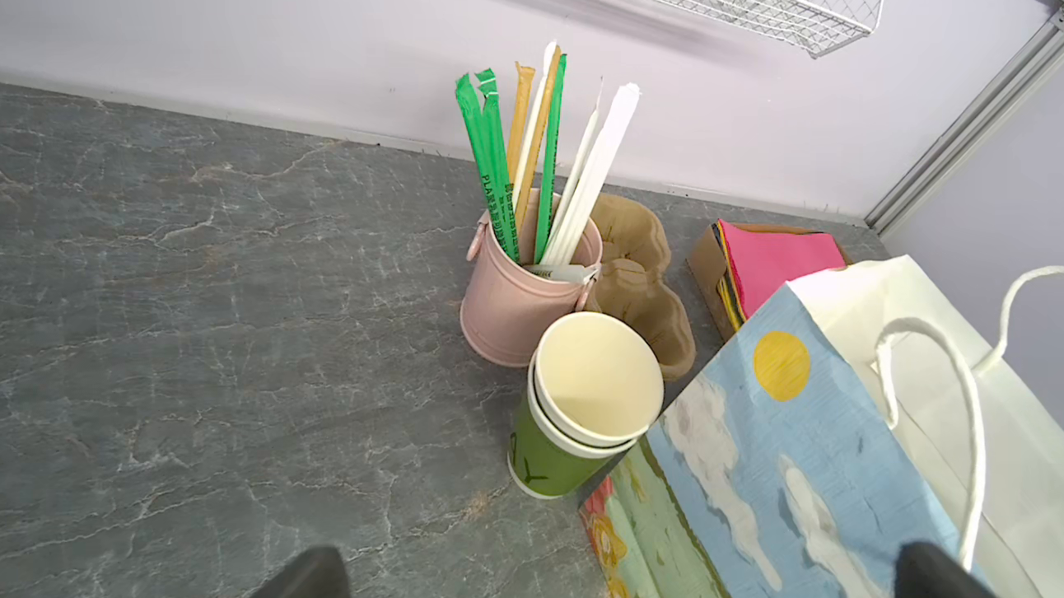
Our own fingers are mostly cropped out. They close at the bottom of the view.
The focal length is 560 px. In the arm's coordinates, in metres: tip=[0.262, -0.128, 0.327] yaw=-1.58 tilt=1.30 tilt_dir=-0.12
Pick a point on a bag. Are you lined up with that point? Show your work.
Bag: pixel (756, 513)
Going straight down, the gripper lands: below the image
Offset right in the image: about 0.136 m
Offset up in the image: about 0.086 m
Image right, in the arm's axes = (cos(yaw), sin(yaw)) = (cos(-1.58), sin(-1.58)) = (-0.009, -1.000)
Image up, in the arm's axes = (-sin(yaw), cos(yaw)) = (1.000, -0.009)
Move = offset right * image right + offset up * image up = 0.136 * (-0.009, -1.000) + 0.086 * (1.000, -0.009) = (0.085, -0.137) m
Goal = tip + move = (0.262, -0.128) + (0.085, -0.137) = (0.347, -0.265) m
Distance to move = sqrt(0.085^2 + (-0.137)^2) = 0.161 m
Lined up (within 0.02 m)? 0.161 >= 0.02, so no
